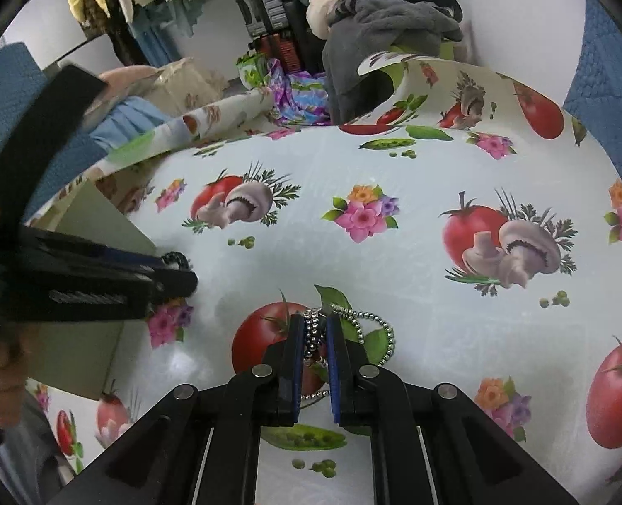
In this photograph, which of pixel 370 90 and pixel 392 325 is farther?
pixel 370 90

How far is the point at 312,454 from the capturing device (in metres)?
0.111

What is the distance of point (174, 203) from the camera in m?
0.269

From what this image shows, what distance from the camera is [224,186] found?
253 millimetres

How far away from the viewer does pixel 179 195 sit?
27.6 centimetres

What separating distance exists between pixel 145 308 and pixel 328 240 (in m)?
0.132

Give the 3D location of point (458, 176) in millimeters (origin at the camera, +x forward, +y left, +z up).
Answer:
(188, -128, 66)

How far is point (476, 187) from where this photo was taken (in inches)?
7.01

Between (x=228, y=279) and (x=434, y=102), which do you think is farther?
(x=434, y=102)

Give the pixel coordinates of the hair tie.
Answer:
[175, 258]

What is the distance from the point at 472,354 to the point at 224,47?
8.178 ft

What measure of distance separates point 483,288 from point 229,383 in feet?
0.511

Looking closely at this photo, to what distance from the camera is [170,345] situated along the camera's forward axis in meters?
0.166

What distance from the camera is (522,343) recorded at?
0.109 metres

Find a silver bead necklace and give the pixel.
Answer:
(370, 323)

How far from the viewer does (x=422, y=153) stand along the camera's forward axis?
21.0 centimetres

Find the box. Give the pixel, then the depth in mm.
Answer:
(94, 228), 161 mm

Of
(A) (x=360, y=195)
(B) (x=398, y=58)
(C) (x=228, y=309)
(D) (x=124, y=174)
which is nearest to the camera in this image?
(C) (x=228, y=309)

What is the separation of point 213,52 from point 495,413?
2604mm

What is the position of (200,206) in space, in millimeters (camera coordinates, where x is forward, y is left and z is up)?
(246, 115, 48)
